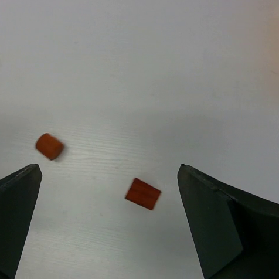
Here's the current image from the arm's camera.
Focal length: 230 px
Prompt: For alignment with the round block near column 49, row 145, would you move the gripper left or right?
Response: left

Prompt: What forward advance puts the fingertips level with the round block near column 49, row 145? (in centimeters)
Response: 11.8 cm

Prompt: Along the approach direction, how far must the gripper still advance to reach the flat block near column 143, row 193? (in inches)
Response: 2.3 in

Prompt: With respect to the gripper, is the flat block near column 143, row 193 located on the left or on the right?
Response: right

